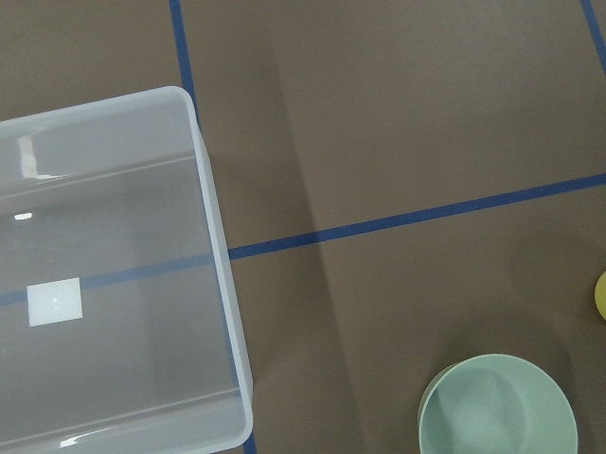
Prompt: How broad is the plain white square label? Use cm. Roughly is fine. Reply in plain English.
Response: Just about 4 cm.

Prompt: Give me the depth of the plain white square label. Use cm. Roughly is fine. Reply in plain English.
Response: 38 cm, roughly.

